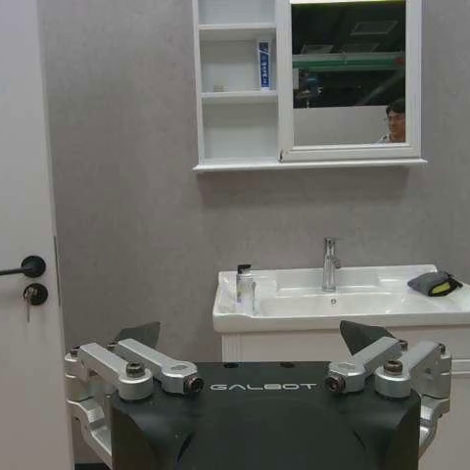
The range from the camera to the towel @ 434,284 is 1.2 metres.
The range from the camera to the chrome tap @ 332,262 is 1.3 metres.
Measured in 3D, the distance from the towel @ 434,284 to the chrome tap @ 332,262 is 0.3 metres.
